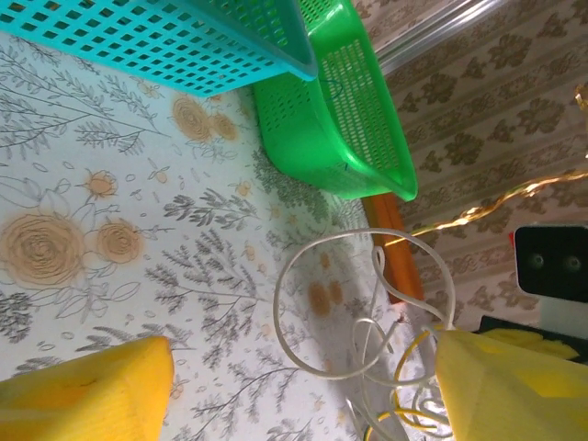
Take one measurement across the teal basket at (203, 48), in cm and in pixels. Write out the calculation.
Real size ≈ 19.0 cm
Edges: (55, 48), (310, 48)
Apparent size = 310 − 55 = 255 px
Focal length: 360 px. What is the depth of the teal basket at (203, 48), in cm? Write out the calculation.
Distance = focal length × real size / apparent size = 360 × 19.0 / 255 = 26.8 cm
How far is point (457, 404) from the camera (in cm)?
8.2
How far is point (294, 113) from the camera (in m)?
0.353
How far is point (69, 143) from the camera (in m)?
0.217
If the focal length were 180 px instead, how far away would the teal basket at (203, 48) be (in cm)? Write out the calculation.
Distance = focal length × real size / apparent size = 180 × 19.0 / 255 = 13.4 cm
